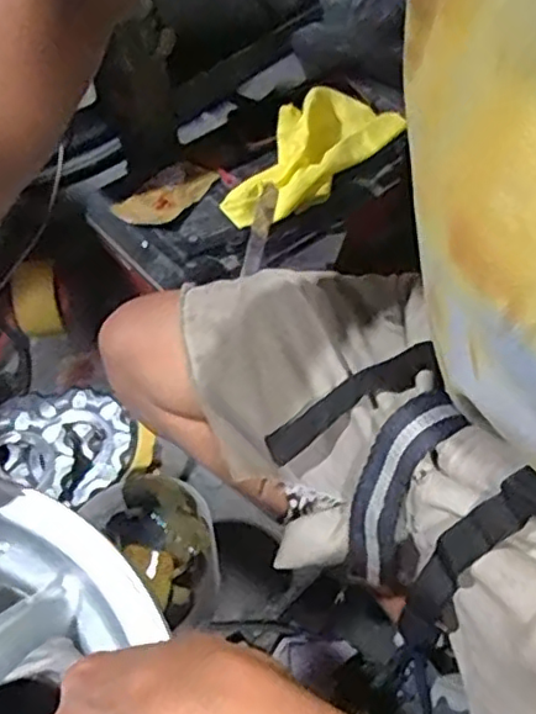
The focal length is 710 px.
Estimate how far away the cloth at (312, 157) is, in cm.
80.0
